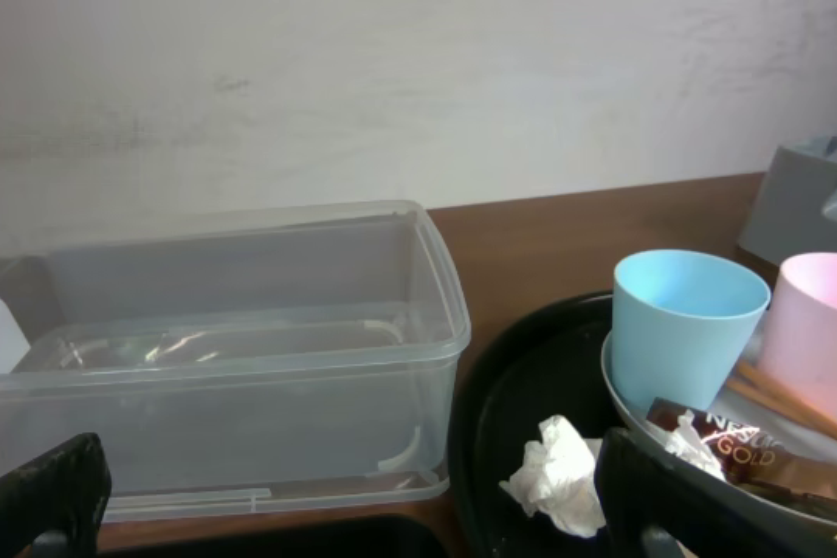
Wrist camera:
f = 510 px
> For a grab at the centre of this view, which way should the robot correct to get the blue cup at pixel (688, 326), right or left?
right
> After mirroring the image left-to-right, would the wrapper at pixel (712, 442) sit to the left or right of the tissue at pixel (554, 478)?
left
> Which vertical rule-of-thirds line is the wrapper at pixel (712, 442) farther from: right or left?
left
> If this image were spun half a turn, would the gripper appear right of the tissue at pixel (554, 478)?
yes
